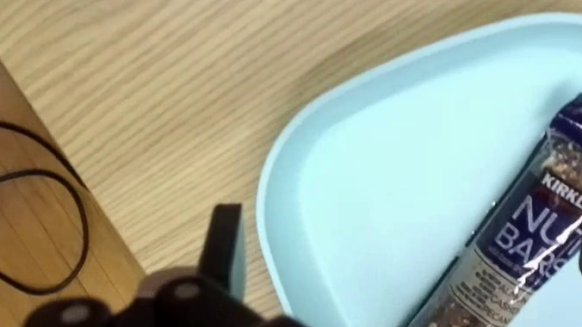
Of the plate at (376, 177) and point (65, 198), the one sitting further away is point (65, 198).
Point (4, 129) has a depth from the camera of 1.21 m.
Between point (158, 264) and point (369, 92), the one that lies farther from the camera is point (158, 264).
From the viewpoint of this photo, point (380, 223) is 0.29 m away.
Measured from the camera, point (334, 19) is 0.28 m away.
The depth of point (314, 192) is 0.30 m.
